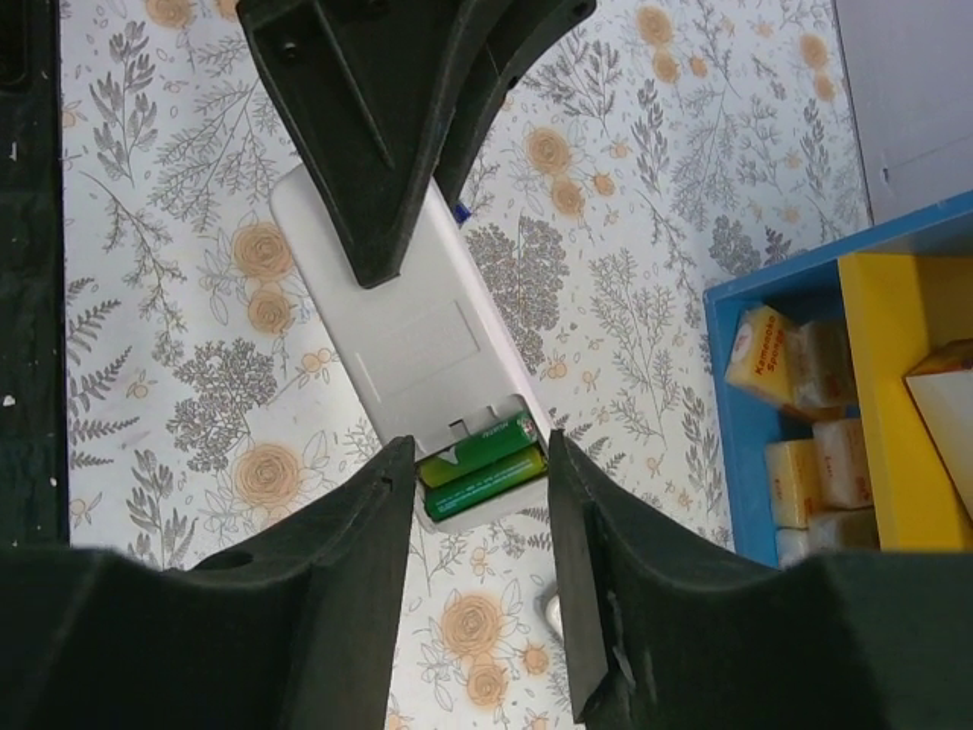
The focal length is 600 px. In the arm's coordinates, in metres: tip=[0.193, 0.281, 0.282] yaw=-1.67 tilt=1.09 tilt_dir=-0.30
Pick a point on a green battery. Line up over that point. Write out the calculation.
Green battery: at (525, 464)
Going straight down, the gripper lands at: (433, 454)
Gap right in the image ≈ 0.025 m
Gap up in the image ≈ -0.003 m
Image right, in the arm's axes = (cos(yaw), sin(yaw)) = (cos(-1.67), sin(-1.67)) = (-0.099, -0.995)
Image up, in the arm's axes = (-sin(yaw), cos(yaw)) = (0.995, -0.099)
Move = gap right × image right + gap up × image up = 0.025 × (-0.099, -0.995) + (-0.003) × (0.995, -0.099) = (-0.005, -0.025) m
New position = tip + move = (0.193, 0.281) + (-0.005, -0.025) = (0.188, 0.256) m
Distance to move = √((-0.005)² + (-0.025)²) = 0.025 m
Lined up to begin with (within 0.02 m)? 0.025 ≥ 0.02, so no
